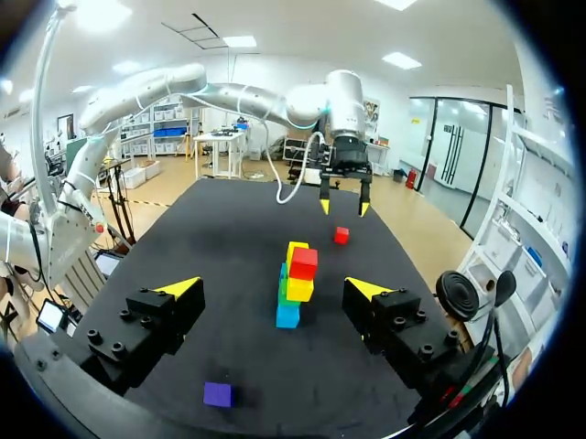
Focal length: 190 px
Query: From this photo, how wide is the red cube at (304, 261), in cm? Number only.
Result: 3
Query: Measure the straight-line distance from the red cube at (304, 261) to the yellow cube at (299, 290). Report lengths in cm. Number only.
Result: 4
